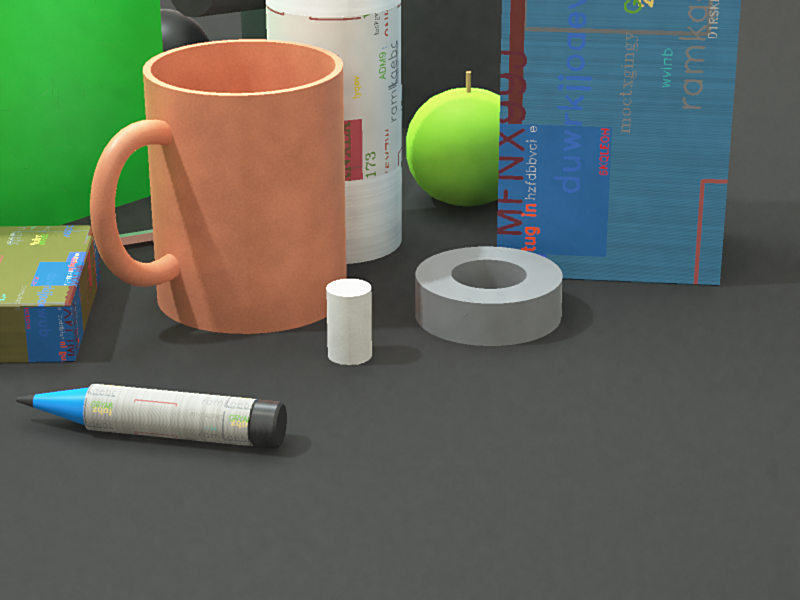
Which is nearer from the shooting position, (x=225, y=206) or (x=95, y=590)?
(x=95, y=590)

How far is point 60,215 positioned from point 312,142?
0.187 meters

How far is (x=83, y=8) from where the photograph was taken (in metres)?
0.836

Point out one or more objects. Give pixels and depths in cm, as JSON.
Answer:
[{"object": "mug", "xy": [236, 185], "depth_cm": 72.0}, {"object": "marker", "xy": [168, 414], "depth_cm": 65.2}]

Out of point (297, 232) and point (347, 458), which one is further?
point (297, 232)

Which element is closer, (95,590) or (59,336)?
(95,590)

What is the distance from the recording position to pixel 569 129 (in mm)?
770

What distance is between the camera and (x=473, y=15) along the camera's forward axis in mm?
985

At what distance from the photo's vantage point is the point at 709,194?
774mm

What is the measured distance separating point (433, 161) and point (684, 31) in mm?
157

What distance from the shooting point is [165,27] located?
99.8 centimetres

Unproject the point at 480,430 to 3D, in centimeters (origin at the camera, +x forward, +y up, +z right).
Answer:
(66.7, -4.9, 3.0)

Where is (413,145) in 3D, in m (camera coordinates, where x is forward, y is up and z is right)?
(0.865, 0.075, 0.007)

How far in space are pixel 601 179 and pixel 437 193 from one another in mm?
114

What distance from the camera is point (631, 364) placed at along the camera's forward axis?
71.8cm

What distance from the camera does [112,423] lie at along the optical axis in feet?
2.156

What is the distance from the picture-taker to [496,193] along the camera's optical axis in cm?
86.6

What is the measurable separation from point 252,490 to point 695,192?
10.19 inches
